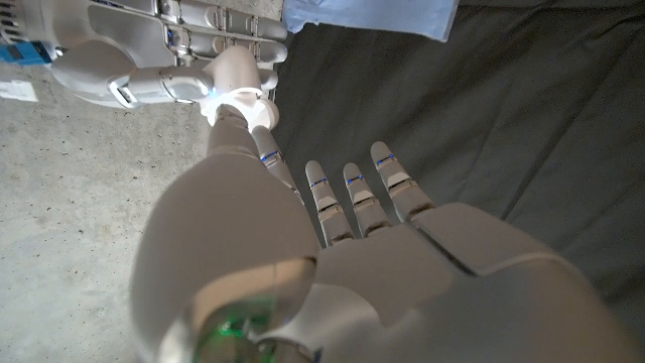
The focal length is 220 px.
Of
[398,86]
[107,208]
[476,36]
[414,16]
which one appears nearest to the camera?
[414,16]

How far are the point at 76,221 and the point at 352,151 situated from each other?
2.574 ft

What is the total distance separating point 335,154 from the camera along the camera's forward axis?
26.61 inches

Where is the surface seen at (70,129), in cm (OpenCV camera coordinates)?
(-59.7, -12.8, 54.0)

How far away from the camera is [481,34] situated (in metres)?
0.403

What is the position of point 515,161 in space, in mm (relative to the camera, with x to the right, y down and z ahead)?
(364, -43, 413)

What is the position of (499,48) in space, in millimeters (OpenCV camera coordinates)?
(318, -222, 392)

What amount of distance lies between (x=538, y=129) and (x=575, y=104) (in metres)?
0.050

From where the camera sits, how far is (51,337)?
27.10 inches

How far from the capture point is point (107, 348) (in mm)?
834

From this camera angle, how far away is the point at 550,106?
1.206 ft

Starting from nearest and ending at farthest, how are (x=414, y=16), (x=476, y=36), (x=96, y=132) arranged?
(x=414, y=16), (x=476, y=36), (x=96, y=132)

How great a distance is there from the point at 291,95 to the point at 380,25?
616 millimetres

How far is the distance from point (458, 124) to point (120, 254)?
102.7 cm

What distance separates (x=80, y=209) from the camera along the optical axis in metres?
0.613

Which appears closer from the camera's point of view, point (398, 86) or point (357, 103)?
point (398, 86)

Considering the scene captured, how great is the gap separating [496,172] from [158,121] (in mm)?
864

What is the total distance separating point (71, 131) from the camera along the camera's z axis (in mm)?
543

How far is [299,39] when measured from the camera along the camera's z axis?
2.209 feet

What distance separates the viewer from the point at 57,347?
0.711m

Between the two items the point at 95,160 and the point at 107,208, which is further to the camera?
the point at 107,208

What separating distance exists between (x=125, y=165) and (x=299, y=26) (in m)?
0.709

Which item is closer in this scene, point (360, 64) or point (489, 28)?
point (489, 28)
